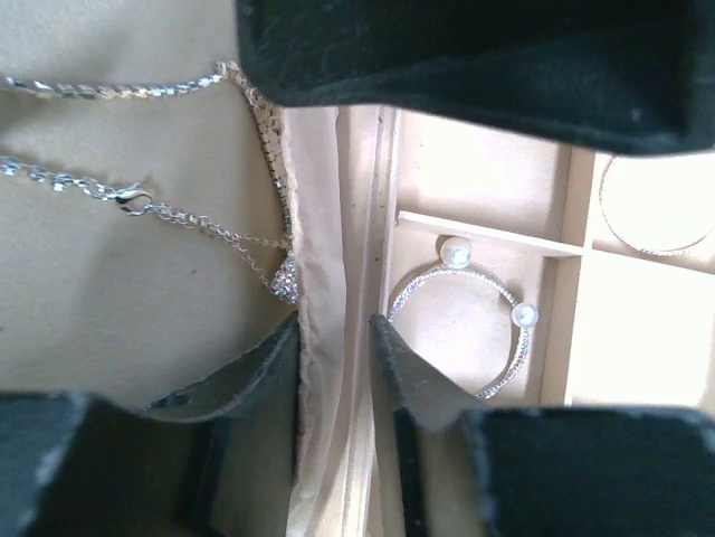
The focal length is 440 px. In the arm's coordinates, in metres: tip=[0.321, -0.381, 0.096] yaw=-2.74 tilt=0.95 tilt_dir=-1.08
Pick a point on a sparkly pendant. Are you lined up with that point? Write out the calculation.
Sparkly pendant: at (284, 285)
Going straight down, the gripper lands at: (338, 323)
Gap right in the image ≈ -0.013 m
Gap up in the image ≈ 0.012 m
Image right, in the arm's axes = (cos(yaw), sin(yaw)) = (cos(-2.74), sin(-2.74)) = (-0.920, -0.391)
Image up, in the arm's axes = (-sin(yaw), cos(yaw)) = (0.391, -0.920)
Move = gap right × image right + gap up × image up = -0.013 × (-0.920, -0.391) + 0.012 × (0.391, -0.920) = (0.017, -0.006) m
New position = tip + move = (0.321, -0.381) + (0.017, -0.006) = (0.338, -0.387) m
Distance to move = √(0.017² + (-0.006)²) = 0.018 m
Lined up (within 0.02 m)? 0.018 < 0.02, so yes
